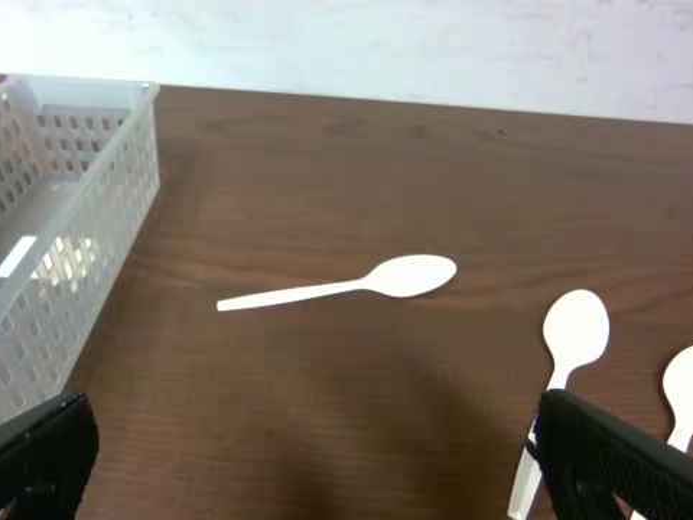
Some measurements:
In this image, the depth of the surface at (342, 363) is roughly 28.5 cm.
distance from the surface at (0, 350) to the surface at (137, 421) is roughly 8.1 cm
In this image, the depth of the surface at (137, 421) is roughly 24.1 cm.
The direct distance between the surface at (84, 162) and the surface at (15, 163) works out to 5.4 cm.
